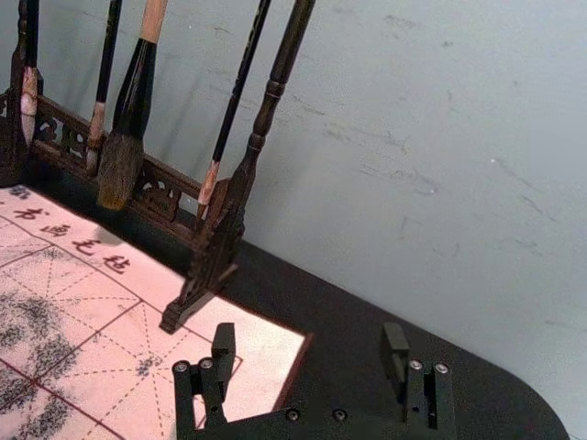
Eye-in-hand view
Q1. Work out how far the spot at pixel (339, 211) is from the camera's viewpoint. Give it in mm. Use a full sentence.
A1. The distance from the camera to the spot at pixel (339, 211) is 406 mm.

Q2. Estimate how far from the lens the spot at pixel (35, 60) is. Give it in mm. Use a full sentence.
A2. The spot at pixel (35, 60) sits 316 mm from the camera.

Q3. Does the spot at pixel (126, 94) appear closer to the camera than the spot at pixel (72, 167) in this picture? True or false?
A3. True

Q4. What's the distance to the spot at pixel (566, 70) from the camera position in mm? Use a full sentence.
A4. The spot at pixel (566, 70) has a depth from the camera of 310 mm.

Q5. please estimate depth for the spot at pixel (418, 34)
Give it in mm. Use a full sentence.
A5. The camera sees the spot at pixel (418, 34) at a depth of 333 mm.

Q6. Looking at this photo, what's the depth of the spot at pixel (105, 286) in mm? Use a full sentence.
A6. The distance from the camera to the spot at pixel (105, 286) is 305 mm.

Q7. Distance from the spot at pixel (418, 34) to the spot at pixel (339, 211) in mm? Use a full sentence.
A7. Going straight from the spot at pixel (339, 211) to the spot at pixel (418, 34) covers 190 mm.

